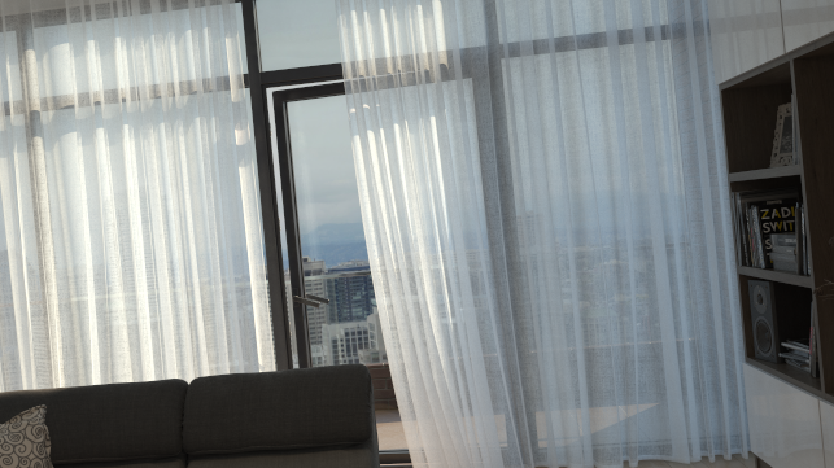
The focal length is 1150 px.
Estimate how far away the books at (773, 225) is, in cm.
455.7
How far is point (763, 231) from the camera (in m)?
4.698
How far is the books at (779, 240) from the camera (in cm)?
462.0
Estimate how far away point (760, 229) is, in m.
4.750
